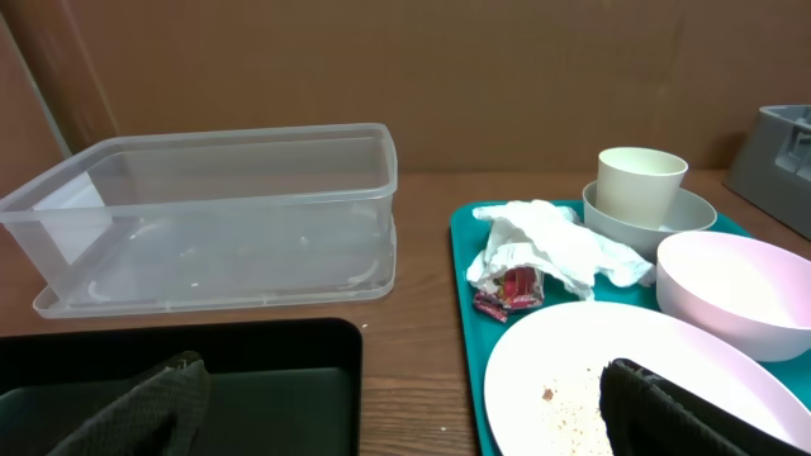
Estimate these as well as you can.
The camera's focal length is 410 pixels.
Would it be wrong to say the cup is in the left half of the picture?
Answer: yes
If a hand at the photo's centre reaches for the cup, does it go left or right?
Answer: right
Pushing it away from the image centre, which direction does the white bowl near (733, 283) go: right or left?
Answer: right
